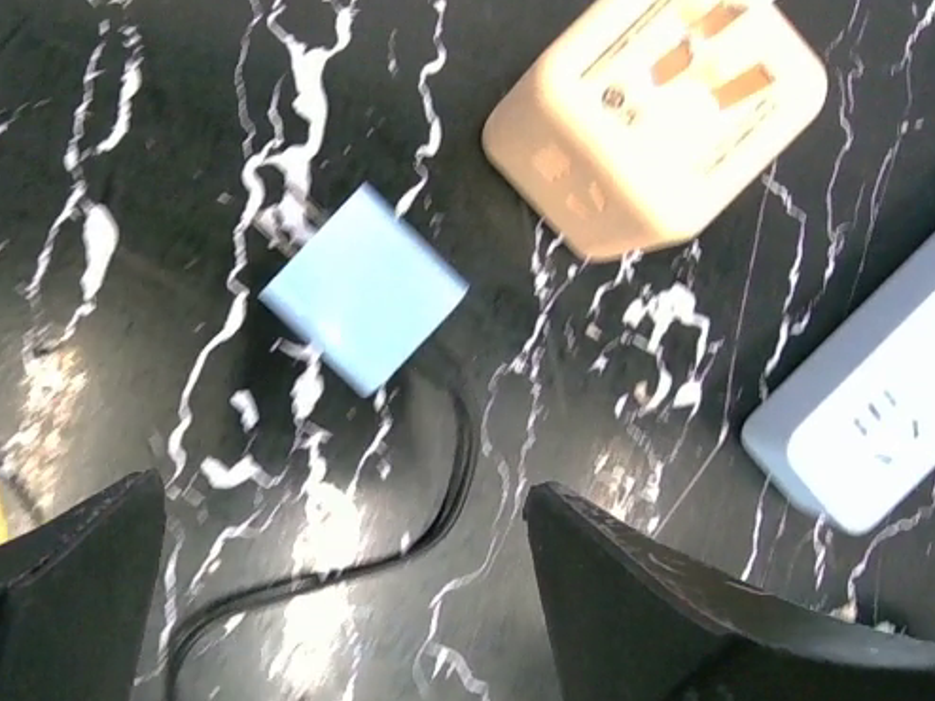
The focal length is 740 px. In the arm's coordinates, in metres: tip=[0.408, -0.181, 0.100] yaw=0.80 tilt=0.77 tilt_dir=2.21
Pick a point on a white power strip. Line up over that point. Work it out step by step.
White power strip: pixel (862, 421)
Where the gripper would land: (310, 436)
Error right in the image: about 0.168 m
Error up in the image: about 0.007 m
Image right, in the arm's axes = (cos(yaw), sin(yaw)) = (cos(0.80), sin(0.80)) = (0.697, 0.717)
Image up, in the arm's axes = (-sin(yaw), cos(yaw)) = (-0.717, 0.697)
Move = error right * image right + error up * image up = 0.168 * (0.697, 0.717) + 0.007 * (-0.717, 0.697) = (0.112, 0.125) m
Goal = tip + move = (0.408, -0.181) + (0.112, 0.125) = (0.520, -0.056) m
Length of the move = sqrt(0.112^2 + 0.125^2) = 0.168 m
Already lined up (within 0.02 m)? 0.168 >= 0.02, so no
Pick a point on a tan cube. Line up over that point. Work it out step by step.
Tan cube: pixel (682, 84)
Where the gripper would land: (310, 436)
Error right in the image: about 0.080 m
Error up in the image: about 0.091 m
Image right, in the arm's axes = (cos(yaw), sin(yaw)) = (cos(0.80), sin(0.80)) = (0.697, 0.717)
Image up, in the arm's axes = (-sin(yaw), cos(yaw)) = (-0.717, 0.697)
Move = error right * image right + error up * image up = 0.080 * (0.697, 0.717) + 0.091 * (-0.717, 0.697) = (-0.009, 0.121) m
Goal = tip + move = (0.408, -0.181) + (-0.009, 0.121) = (0.399, -0.060) m
Length of the move = sqrt((-0.009)^2 + 0.121^2) = 0.121 m
Already lined up (within 0.02 m)? 0.121 >= 0.02, so no
